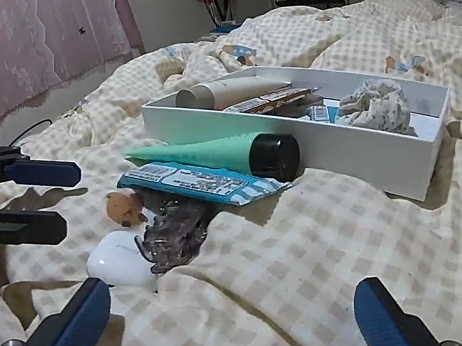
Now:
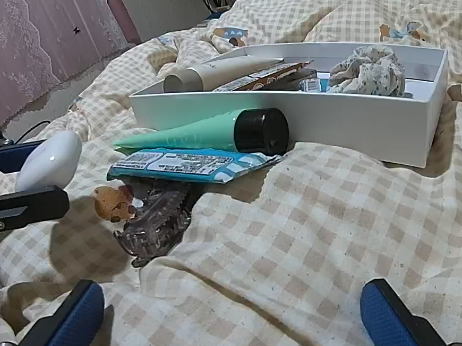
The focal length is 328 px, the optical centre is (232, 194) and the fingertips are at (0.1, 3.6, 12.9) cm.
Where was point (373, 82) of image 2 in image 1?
[382, 116]
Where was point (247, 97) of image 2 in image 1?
[261, 121]
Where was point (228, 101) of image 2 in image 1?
[242, 123]
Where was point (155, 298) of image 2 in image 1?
[178, 307]
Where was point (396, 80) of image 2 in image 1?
[402, 116]
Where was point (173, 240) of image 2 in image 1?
[191, 251]
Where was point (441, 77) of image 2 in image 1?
[443, 116]
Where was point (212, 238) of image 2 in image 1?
[230, 252]
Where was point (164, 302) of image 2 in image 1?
[188, 312]
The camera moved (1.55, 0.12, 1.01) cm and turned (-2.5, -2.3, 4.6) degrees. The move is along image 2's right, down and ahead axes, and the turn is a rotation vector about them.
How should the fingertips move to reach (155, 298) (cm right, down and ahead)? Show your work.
Same point in image 1: (178, 307)
Lens distortion: small
Corrected for the turn = (178, 307) rotated by (2.5, 2.3, -4.6) degrees = (201, 294)
Shift in x = 201 − 155 = 46 px
Pixels from centre = 201 − 232 = -31 px
Depth = (focal length × move right − pixels from centre × move ahead) / shift = (328 × 1.55 − (-31) × 1.01) / 46 = (508.4 − (-31.31)) / 46 = 539.71 / 46 = 11.7 cm
Right of the camera ≈ -2.9 cm
Down from the camera ≈ 4.0 cm
Offset = (right, down, depth) − fingertips = (-2.9, 4.0, 11.7) − (0.1, 3.6, 12.9) = (-3.0, 0.4, -1.2) cm
Between the fingers? maybe
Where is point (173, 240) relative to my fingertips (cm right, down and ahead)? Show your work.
Same point in image 1: (191, 251)
Lens distortion: small
Corrected for the turn = (191, 251) rotated by (2.5, 2.3, -4.6) degrees = (209, 239)
Shift in x = 209 − 173 = 36 px
Pixels from centre = 209 − 232 = -23 px
Depth = (focal length × move right − pixels from centre × move ahead) / shift = (328 × 1.55 − (-23) × 1.01) / 36 = (508.4 − (-23.23)) / 36 = 531.63 / 36 = 14.8 cm
Right of the camera = (x − centre x) × depth / focal length = (173 − 232) × 14.8 / 328 = -2.7 cm
Down from the camera = (y − centre y) × depth / focal length = (240 − 194) × 14.8 / 328 = 2.1 cm
Offset = (right, down, depth) − fingertips = (-2.7, 2.1, 14.8) − (0.1, 3.6, 12.9) = (-2.8, -1.5, 1.9) cm
Between the fingers? no
